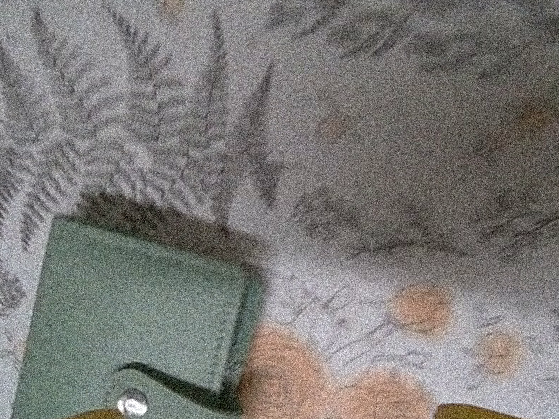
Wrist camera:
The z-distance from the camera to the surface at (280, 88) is 7.5 inches.
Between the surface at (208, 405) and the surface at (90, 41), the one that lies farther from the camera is the surface at (90, 41).
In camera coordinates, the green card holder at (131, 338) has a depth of 7.2 inches.
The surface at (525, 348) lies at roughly 6.8 inches from the camera.
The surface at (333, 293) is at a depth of 7.3 inches.
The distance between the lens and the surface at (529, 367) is 6.8 inches.
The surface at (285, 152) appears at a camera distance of 7.5 inches.
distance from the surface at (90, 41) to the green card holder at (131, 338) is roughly 4.3 inches
